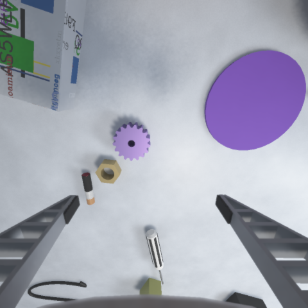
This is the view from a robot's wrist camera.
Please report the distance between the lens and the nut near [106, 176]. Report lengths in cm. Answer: Approximately 18.7 centimeters.
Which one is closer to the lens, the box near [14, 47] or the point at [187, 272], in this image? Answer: The box near [14, 47].
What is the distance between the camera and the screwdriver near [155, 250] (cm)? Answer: Approximately 22.4 centimeters.
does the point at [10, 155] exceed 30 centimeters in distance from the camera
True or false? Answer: False.
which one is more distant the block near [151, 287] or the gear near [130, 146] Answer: The block.
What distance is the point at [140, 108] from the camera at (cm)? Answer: Approximately 16.5 centimeters.
